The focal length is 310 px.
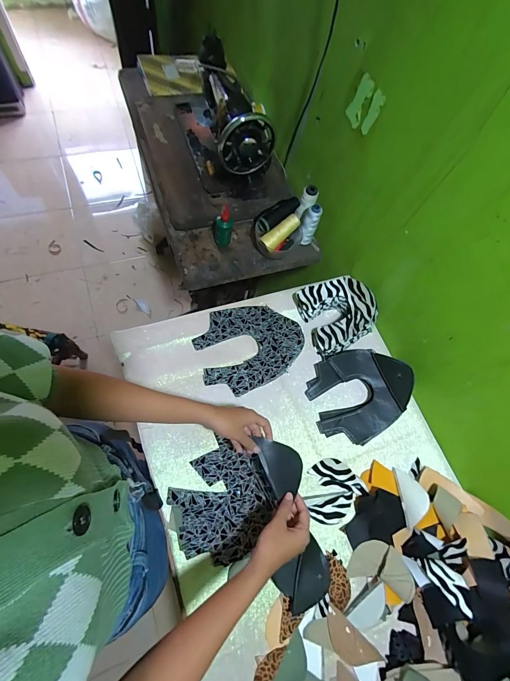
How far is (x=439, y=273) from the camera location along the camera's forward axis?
593mm

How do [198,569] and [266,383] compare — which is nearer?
[198,569]

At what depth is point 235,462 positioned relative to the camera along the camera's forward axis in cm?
59.7

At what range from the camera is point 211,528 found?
54.6 centimetres

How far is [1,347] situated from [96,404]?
0.14 metres

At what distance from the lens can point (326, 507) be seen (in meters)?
0.59

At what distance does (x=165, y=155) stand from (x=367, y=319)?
0.72m

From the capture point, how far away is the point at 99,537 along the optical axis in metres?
0.27

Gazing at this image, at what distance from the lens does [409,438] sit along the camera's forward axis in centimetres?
68.5

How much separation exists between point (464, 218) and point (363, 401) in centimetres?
39.5

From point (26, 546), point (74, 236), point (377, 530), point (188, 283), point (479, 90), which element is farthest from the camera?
point (74, 236)

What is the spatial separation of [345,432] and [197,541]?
14.18 inches

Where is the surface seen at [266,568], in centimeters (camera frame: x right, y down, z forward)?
(1.6, 31.7, 41.4)

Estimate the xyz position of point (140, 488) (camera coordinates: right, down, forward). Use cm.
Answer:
(-15.5, 20.1, 40.1)

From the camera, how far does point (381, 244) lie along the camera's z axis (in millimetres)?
719

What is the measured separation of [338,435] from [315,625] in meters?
0.33

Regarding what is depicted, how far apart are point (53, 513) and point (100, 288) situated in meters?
1.44

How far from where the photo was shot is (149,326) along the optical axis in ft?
2.27

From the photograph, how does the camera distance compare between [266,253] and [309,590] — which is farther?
[266,253]

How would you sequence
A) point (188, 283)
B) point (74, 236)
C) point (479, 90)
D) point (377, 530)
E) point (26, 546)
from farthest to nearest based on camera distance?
point (74, 236) > point (188, 283) > point (377, 530) > point (479, 90) > point (26, 546)

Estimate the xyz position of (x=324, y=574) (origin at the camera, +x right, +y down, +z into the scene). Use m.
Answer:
(0.125, 0.425, 0.547)

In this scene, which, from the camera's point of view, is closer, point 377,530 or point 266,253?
point 377,530

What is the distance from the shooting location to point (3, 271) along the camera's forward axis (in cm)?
142.0
